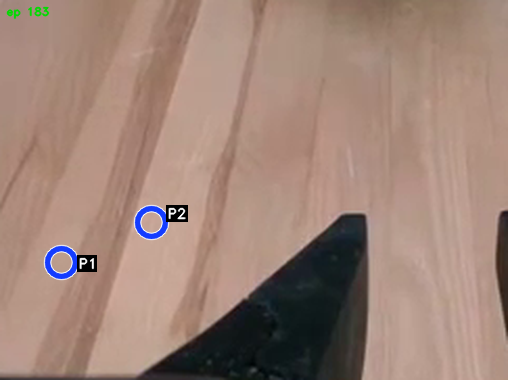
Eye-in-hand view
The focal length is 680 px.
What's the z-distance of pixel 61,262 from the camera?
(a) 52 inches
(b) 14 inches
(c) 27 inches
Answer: (b)
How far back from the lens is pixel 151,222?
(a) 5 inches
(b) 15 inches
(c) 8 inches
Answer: (b)
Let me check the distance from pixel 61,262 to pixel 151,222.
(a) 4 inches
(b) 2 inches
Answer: (b)
